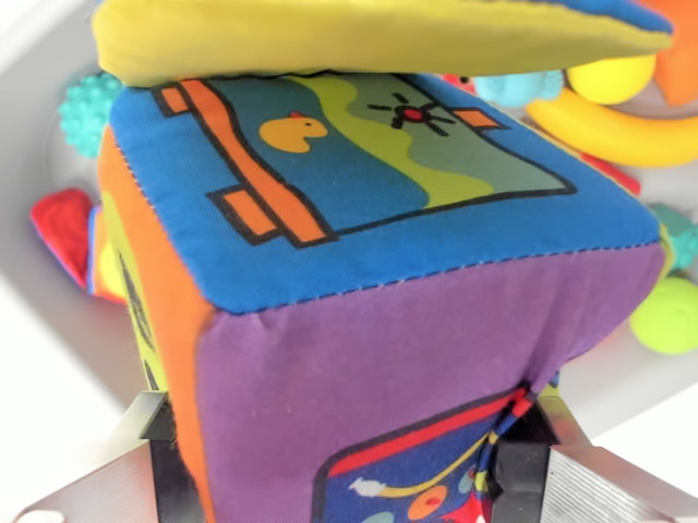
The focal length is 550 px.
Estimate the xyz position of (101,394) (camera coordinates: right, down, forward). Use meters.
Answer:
(-0.198, 0.102, 0.430)

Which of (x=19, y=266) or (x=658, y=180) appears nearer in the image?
(x=19, y=266)

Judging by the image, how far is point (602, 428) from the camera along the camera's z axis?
1.575ft

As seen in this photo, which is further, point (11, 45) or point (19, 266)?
point (19, 266)

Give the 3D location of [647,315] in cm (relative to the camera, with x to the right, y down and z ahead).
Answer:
(23.1, 4.2, 44.4)

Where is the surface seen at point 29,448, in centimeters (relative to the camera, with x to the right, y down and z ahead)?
(-32.3, 18.3, 54.8)

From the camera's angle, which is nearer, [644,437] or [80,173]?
[80,173]

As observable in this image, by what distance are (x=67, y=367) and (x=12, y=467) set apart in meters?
0.22

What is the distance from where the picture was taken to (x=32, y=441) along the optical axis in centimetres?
54.6

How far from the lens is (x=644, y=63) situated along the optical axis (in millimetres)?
401

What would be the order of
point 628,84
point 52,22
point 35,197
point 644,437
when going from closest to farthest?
point 52,22
point 628,84
point 35,197
point 644,437

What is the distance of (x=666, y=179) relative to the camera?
18.67 inches

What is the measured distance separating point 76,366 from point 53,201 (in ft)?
0.45

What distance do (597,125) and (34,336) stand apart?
0.46 metres

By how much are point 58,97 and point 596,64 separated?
41.4cm

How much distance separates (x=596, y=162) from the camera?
0.46 metres

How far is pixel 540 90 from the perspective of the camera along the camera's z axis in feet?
1.37

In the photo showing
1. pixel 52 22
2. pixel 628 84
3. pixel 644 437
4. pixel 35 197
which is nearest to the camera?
pixel 52 22

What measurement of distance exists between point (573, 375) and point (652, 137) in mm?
210

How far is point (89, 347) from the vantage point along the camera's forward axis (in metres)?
0.44

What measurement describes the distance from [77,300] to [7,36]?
0.20 metres

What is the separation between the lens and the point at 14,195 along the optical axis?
443mm

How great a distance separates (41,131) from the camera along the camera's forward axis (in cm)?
45.6
